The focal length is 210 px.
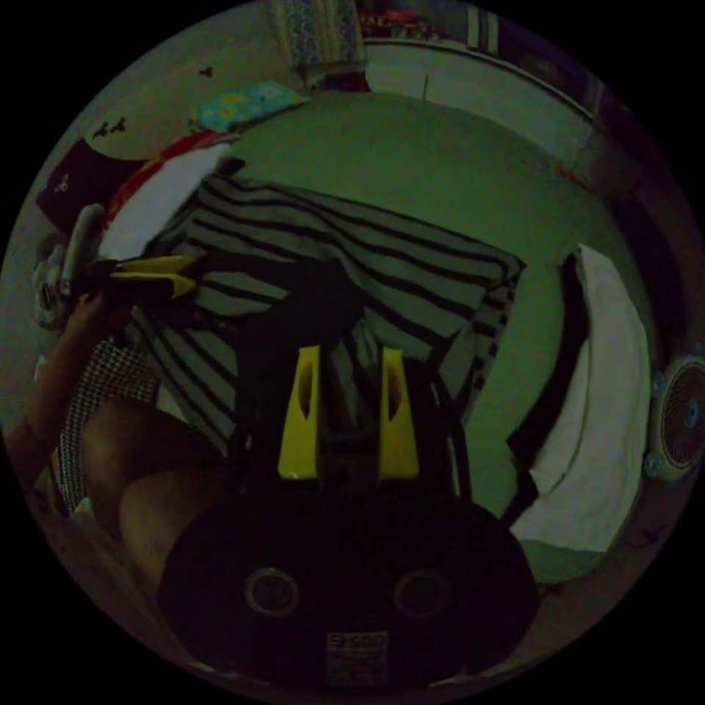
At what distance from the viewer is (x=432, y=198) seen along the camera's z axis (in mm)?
281

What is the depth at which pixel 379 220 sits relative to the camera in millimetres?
267

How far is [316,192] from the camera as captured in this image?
299mm

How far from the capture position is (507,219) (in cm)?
26.9

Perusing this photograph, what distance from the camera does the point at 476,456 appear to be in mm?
183

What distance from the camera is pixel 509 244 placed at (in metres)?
0.255

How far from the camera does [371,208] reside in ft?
0.901

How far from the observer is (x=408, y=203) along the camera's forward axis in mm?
284
